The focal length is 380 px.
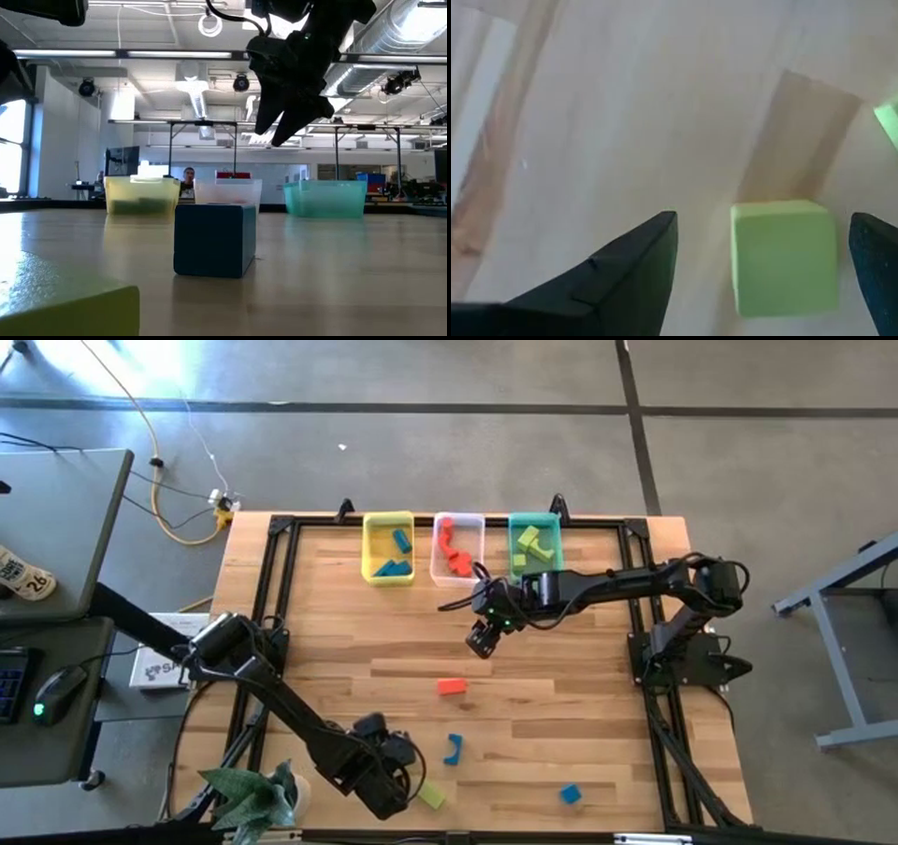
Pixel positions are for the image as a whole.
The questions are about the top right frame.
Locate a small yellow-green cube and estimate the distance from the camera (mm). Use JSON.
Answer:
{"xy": [783, 259], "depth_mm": 106}

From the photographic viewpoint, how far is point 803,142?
0.130 metres

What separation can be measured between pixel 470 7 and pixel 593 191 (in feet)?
0.251

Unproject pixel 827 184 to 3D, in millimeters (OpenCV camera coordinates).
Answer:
(54, 6, 129)

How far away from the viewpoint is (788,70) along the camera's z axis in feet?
0.426

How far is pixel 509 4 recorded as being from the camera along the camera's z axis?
0.142 metres

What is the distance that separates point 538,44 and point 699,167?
7.0cm

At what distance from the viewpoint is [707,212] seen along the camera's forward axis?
134mm

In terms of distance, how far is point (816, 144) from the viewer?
0.129 meters

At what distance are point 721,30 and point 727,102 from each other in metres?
0.026

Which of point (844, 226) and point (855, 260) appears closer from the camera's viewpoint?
point (855, 260)

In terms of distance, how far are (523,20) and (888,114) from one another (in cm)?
13.0

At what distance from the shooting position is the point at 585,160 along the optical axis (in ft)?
0.456

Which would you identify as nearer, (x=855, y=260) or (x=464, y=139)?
(x=855, y=260)

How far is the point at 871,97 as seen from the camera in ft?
0.414

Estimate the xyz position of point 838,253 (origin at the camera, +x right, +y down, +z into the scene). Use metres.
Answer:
(0.059, 0.031, 0.129)

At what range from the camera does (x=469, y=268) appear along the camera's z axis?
0.144m

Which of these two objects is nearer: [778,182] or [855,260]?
[855,260]
